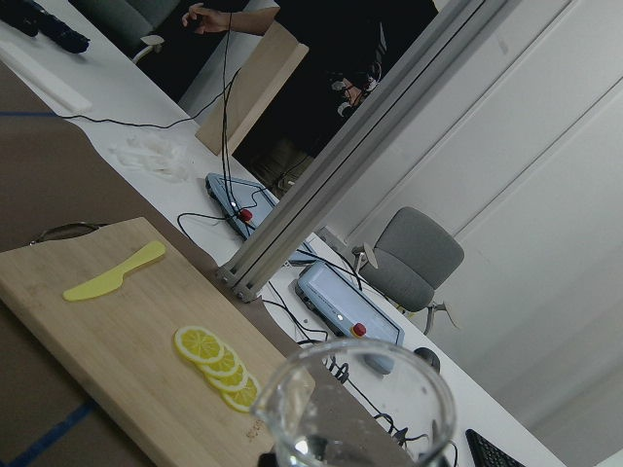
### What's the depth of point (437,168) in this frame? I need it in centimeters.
240.3 cm

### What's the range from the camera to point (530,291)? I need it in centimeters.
244.1 cm

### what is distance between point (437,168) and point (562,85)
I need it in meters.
0.692 m

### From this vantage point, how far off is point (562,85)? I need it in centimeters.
215.5 cm

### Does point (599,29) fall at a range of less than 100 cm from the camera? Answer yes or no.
no

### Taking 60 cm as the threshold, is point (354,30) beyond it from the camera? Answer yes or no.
yes

